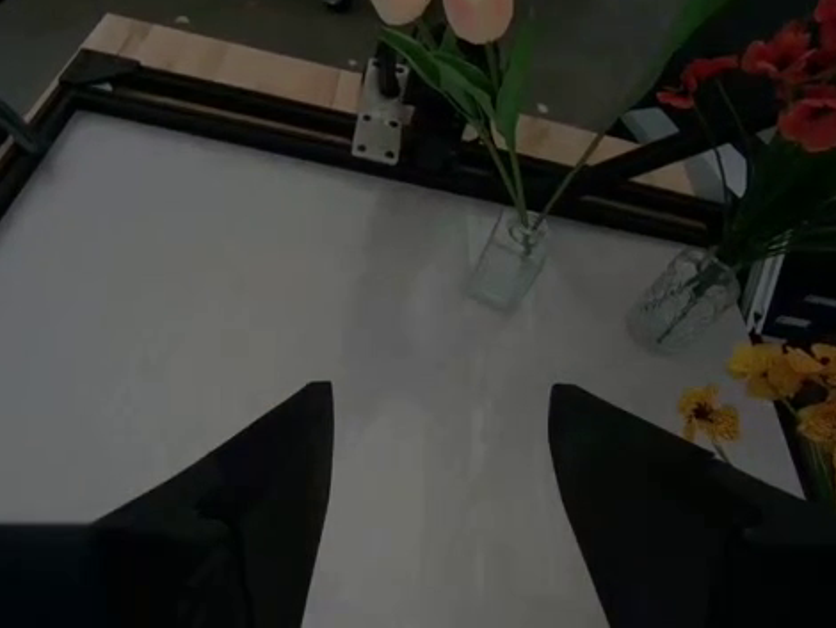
Query: Estimate the gripper-frame move that brings the fingertips to the peach tulip @ (x=484, y=29). In meters, please. Number only. Use signs: + is right and up and forward.
Result: (0.034, 0.091, 0.224)
